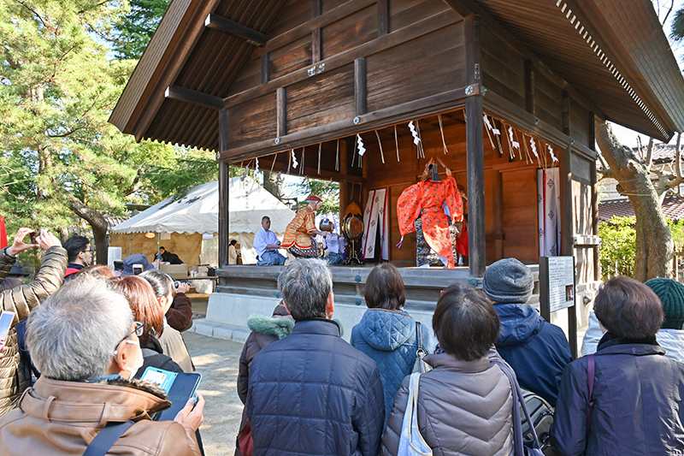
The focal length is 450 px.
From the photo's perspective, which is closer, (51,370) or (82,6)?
(51,370)

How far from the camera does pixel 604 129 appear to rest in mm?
9336

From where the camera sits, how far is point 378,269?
241 centimetres

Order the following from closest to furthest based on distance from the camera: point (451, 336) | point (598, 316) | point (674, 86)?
point (451, 336) < point (598, 316) < point (674, 86)

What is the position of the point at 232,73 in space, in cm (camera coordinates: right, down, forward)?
(-188, -265, 765)

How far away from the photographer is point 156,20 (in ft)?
54.9

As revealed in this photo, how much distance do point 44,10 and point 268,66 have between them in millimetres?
9135

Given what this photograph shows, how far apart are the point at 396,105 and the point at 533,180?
3315 mm

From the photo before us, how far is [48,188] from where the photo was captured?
12.1 metres

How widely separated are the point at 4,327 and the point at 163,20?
613cm

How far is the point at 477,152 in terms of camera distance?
4844 mm

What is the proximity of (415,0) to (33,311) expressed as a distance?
5.47 m

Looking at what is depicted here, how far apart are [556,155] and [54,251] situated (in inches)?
278

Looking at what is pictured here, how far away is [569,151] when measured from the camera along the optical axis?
267 inches

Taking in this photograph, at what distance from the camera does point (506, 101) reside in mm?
5305

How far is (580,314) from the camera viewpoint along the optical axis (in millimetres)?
6895

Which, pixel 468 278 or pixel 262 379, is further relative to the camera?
pixel 468 278

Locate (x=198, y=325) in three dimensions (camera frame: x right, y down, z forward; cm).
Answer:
(-252, 172, 788)

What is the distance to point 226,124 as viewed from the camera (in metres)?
7.98

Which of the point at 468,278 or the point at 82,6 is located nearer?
the point at 468,278

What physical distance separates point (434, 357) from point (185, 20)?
6.68 meters

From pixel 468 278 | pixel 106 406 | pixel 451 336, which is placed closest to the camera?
pixel 106 406

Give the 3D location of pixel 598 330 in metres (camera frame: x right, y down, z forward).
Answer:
(1.28, 0.51, 2.22)
